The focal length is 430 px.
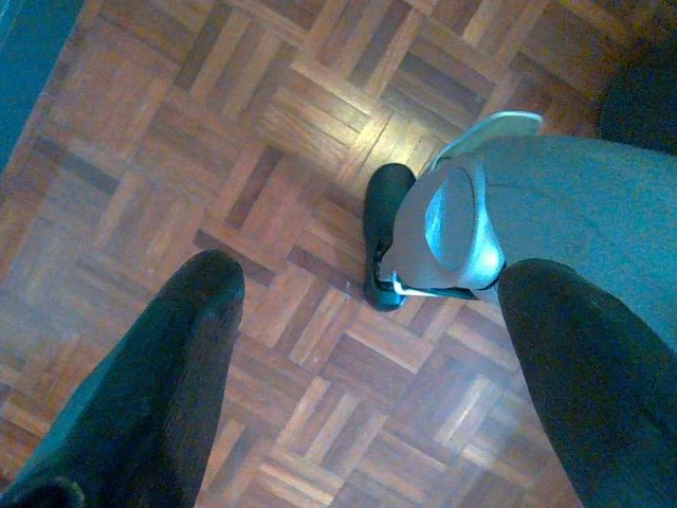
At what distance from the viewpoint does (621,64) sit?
0.566m

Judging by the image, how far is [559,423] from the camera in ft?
0.260

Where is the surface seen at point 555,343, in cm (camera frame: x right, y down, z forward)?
(4.0, 1.7, 8.0)

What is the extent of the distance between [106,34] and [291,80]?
9.54 inches

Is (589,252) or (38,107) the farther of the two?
(38,107)

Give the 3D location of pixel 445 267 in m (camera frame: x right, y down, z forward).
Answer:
(0.057, 0.008, 0.241)

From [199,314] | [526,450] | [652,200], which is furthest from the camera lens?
[526,450]

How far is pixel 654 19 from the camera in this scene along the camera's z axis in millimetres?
559

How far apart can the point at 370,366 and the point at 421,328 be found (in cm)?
9.2

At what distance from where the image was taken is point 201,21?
548 mm

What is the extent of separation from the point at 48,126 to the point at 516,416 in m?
0.774

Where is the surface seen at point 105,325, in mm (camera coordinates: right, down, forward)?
(-338, 102, 607)

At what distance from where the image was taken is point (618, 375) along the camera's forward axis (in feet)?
0.208

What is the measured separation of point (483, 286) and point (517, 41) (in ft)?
1.555

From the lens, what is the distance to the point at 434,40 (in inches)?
21.96

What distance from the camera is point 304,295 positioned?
0.606 metres

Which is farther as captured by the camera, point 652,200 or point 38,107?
point 38,107

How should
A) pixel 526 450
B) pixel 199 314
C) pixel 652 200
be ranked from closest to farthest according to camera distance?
pixel 199 314, pixel 652 200, pixel 526 450

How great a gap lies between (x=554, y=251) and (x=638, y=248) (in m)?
0.032

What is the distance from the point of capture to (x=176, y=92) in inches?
22.04

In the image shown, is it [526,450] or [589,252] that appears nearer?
[589,252]

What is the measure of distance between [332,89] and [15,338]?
568 mm

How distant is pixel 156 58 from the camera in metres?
0.553
